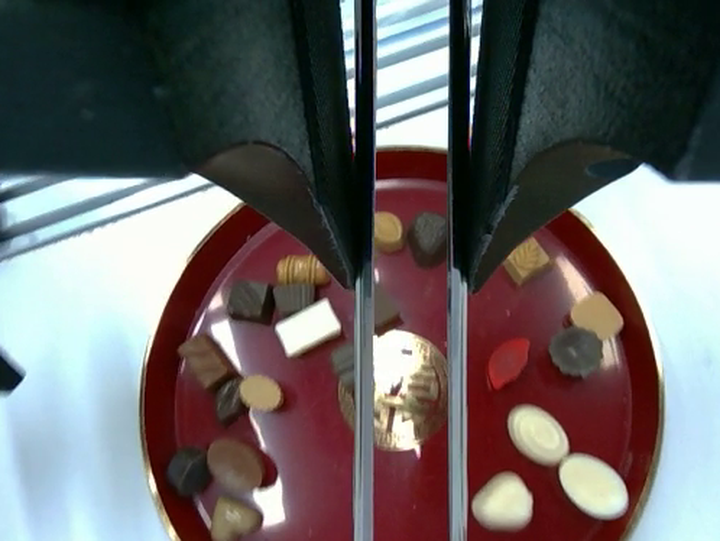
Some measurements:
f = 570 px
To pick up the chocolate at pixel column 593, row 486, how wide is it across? It's about 2.9 cm across.
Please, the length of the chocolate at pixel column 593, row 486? That's around 4.1 cm.
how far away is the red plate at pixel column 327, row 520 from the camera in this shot The camera is 33.4 cm from the red plate at pixel column 327, row 520.
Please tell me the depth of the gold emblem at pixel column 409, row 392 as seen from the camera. Its depth is about 34.5 cm.
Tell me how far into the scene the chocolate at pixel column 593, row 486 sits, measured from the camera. It's 31.0 cm away.
